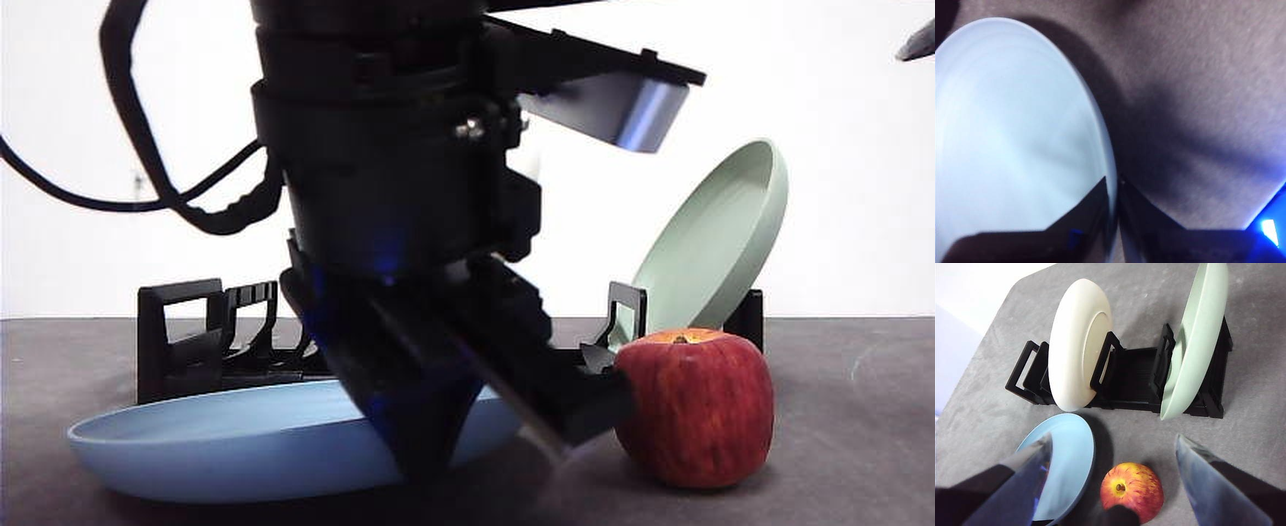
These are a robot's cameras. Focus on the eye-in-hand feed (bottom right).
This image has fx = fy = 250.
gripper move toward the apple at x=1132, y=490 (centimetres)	2.0 to the right, 12.9 down, 10.4 forward
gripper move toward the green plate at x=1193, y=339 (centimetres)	6.5 to the right, 4.0 up, 9.2 forward
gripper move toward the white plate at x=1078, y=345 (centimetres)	4.4 to the left, 1.7 up, 19.5 forward
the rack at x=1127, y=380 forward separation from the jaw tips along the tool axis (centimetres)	30.3
